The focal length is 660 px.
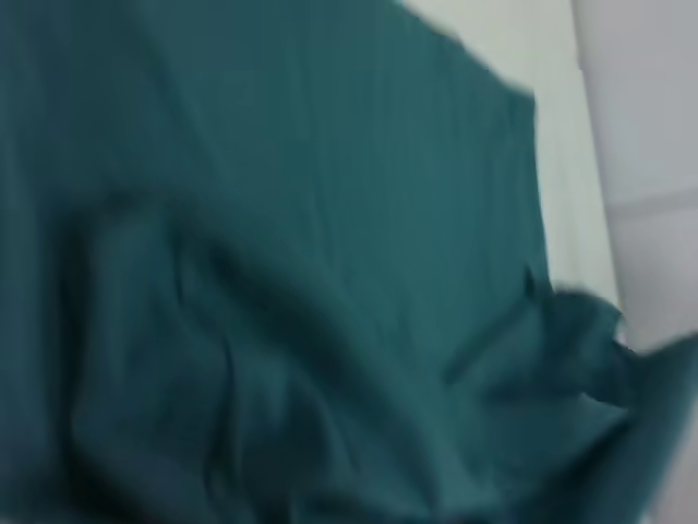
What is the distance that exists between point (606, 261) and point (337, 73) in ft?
1.913

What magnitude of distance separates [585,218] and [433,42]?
1.256ft

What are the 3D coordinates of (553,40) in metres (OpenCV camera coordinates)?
(0.246, -0.262, 0.779)

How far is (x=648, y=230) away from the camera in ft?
2.766

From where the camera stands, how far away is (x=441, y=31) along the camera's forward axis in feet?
1.652

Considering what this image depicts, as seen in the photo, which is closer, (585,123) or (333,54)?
(333,54)

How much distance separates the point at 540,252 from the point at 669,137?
34.4 cm

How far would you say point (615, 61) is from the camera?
2.810 ft

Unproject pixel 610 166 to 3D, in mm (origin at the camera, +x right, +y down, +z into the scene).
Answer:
(346, -129, 865)

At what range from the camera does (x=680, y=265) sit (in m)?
0.824

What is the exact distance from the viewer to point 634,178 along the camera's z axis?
2.789 ft

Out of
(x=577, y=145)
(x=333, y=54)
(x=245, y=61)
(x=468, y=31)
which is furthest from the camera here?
(x=577, y=145)

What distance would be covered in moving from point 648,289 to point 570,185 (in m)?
0.202

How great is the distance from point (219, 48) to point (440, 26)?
261mm

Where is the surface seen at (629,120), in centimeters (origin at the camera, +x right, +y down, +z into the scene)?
(36.5, -18.5, 85.0)

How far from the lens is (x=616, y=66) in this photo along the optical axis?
0.856 metres

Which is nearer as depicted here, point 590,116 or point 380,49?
point 380,49

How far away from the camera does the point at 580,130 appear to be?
0.826 meters

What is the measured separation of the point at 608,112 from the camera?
864 millimetres

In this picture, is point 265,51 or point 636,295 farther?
point 636,295

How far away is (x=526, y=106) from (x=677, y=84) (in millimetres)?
297

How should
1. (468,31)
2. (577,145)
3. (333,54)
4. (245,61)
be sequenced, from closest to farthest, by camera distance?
(245,61) < (333,54) < (468,31) < (577,145)

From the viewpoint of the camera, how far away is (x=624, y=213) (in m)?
0.857
